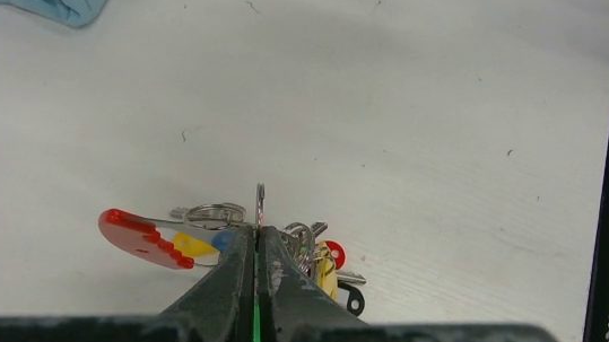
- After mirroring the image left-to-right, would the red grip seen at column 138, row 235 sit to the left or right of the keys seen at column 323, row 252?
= right
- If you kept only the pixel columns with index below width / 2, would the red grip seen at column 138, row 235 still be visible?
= yes
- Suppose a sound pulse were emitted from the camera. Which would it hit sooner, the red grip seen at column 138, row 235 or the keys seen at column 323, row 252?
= the red grip
